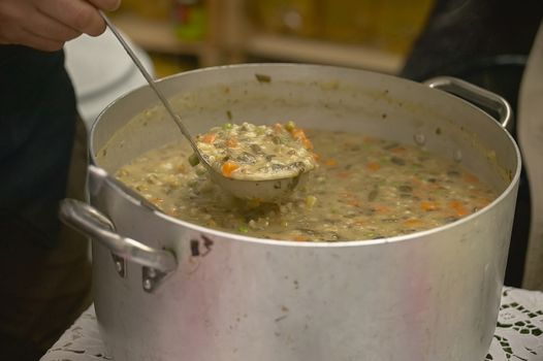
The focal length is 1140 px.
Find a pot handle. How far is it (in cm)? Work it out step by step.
Location: (112, 238)
Opposite edges: (60, 205), (172, 269)
Apparent span = √((172 - 60)² + (269 - 205)²) = 129 px
Real span ≈ 9.7 cm
Depth = focal length · real span / apparent span = 1140 · 9.7 / 129 = 85.7 cm
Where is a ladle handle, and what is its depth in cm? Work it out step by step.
Location: (150, 80)
Opposite edges: (100, 10), (196, 152)
Apparent span = √((196 - 100)² + (152 - 10)²) = 171 px
Real span ≈ 15.6 cm
Depth = focal length · real span / apparent span = 1140 · 15.6 / 171 = 104.0 cm
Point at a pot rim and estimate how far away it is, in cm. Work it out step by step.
Location: (309, 242)
Opposite edges: (89, 150), (513, 187)
Apparent span = √((513 - 89)² + (187 - 150)²) = 426 px
Real span ≈ 30.8 cm
Depth = focal length · real span / apparent span = 1140 · 30.8 / 426 = 82.4 cm
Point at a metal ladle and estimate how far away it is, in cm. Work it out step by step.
Location: (216, 176)
Opposite edges: (100, 13), (278, 199)
Apparent span = √((278 - 100)² + (199 - 13)²) = 257 px
Real span ≈ 23.4 cm
Depth = focal length · real span / apparent span = 1140 · 23.4 / 257 = 103.8 cm
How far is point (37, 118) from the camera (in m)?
1.27
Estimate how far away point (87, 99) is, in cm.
147.5
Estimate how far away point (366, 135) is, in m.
1.28
